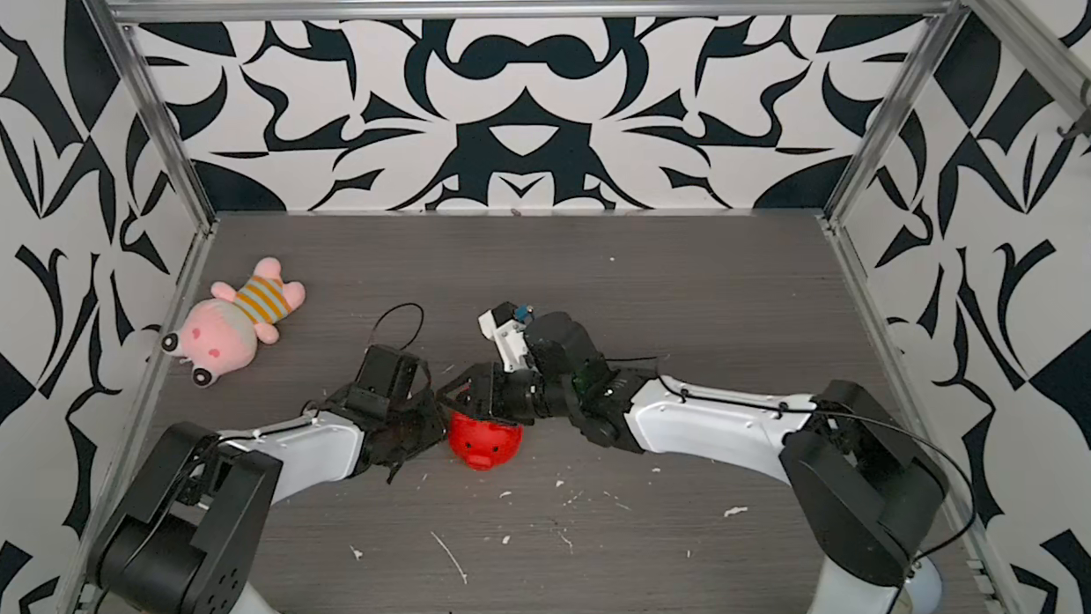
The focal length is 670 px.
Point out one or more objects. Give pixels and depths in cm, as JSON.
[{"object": "pink plush pig toy", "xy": [224, 331], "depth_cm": 97.7}]
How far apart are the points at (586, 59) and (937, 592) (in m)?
0.829
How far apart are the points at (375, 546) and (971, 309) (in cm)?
87.5
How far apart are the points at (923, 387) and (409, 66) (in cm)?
94.5
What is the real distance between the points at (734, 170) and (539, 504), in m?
0.695
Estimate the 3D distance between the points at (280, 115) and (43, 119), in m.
0.355
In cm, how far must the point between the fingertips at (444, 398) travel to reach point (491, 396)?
11.0
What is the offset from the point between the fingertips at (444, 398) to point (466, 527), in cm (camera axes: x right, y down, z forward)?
2.7, 17.4, 2.8
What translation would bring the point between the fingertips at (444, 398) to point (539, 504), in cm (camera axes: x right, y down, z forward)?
12.4, 14.8, 4.2
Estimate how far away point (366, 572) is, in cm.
84.2
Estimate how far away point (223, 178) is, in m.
1.201
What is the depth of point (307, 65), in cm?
102.8
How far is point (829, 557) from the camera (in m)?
0.520
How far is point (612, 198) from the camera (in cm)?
125.2
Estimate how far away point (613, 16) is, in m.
0.979
